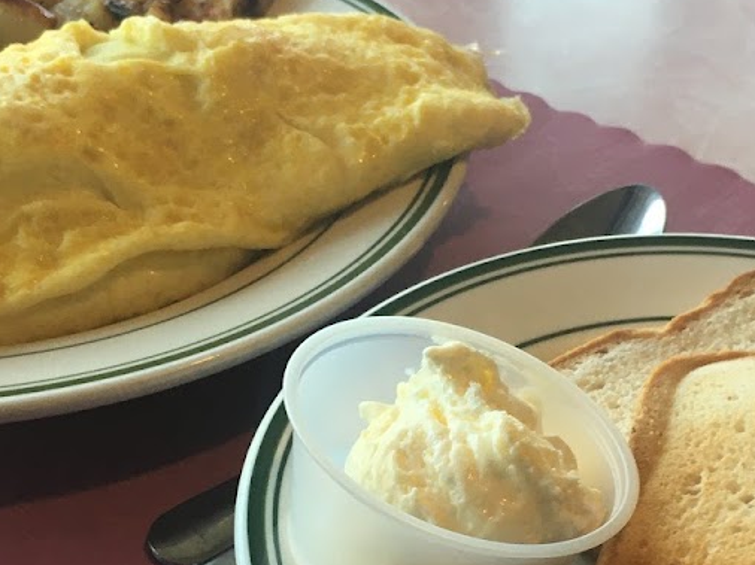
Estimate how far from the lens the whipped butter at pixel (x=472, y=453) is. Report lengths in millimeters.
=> 362 mm
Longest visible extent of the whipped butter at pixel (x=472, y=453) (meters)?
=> 0.05 m
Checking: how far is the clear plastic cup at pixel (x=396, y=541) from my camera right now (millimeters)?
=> 356 mm
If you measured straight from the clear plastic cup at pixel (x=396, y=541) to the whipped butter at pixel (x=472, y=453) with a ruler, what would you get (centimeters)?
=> 2 cm
